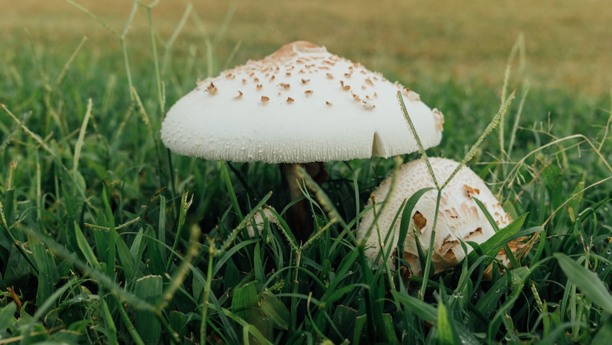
Question: Hey, which is nearer the camera, the dewy grass blade located at (81, 137) or the wide grass leaf located at (275, 310)? Reply in plain English.
Answer: The wide grass leaf is the nearer one.

Question: How far off is pixel (270, 294) from whoever took this picture (centimeters)? Reply in plain English.
Answer: 34.5 centimetres from the camera.

Question: I'd like the distance from the camera to the brown flaky patch located at (290, 49). Measure in centimeters. Reply in plain English.
Answer: It's roughly 42.9 centimetres from the lens.

Question: Tell me the distance from the viewpoint to the mushroom stem located at (295, 193). Measure in centimeters. Reply in plain English.
Answer: Maybe 43.9 centimetres.

Question: Given pixel (357, 92) and pixel (186, 165), return the one farther from the camera. Reply in plain English.
Answer: Pixel (186, 165) is further.

Question: Depth reading at pixel (347, 109) (centimeters)? Reply in plain English.
Answer: I'd estimate 37.7 centimetres.

